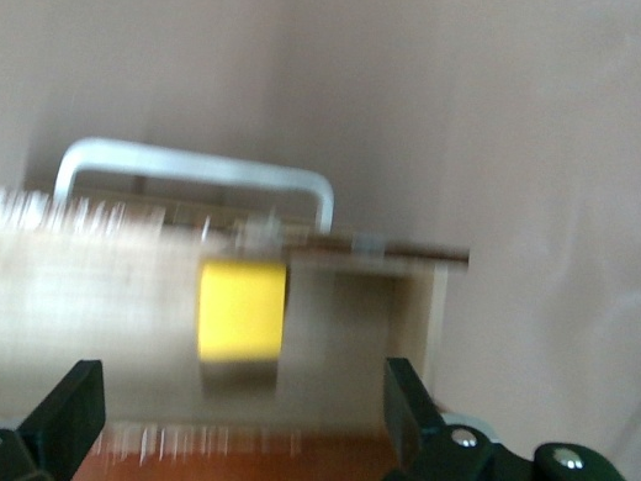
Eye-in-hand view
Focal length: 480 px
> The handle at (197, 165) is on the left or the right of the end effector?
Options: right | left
left
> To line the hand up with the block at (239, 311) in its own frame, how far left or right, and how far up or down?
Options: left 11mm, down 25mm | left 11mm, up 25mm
left 11mm, down 25mm
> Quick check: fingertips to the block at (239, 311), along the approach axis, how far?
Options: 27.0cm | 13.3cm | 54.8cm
13.3cm
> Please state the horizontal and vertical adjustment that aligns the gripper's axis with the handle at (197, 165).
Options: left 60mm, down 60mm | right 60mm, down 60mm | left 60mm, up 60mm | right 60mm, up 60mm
left 60mm, up 60mm
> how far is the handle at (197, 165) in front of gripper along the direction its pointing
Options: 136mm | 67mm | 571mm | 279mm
279mm
